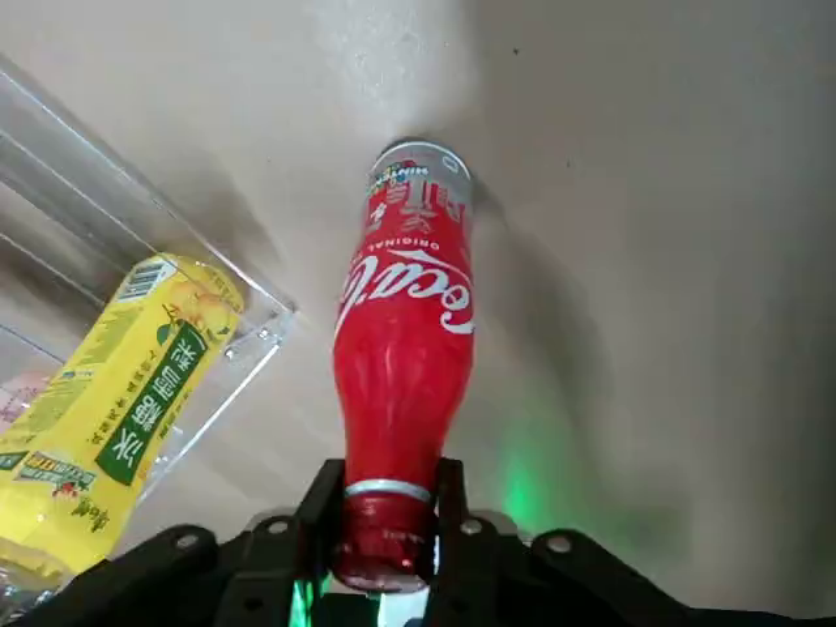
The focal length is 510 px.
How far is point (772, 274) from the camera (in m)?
0.264
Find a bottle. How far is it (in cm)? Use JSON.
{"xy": [402, 372], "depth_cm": 14.5}
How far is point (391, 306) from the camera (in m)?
0.155
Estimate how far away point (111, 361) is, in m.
0.254
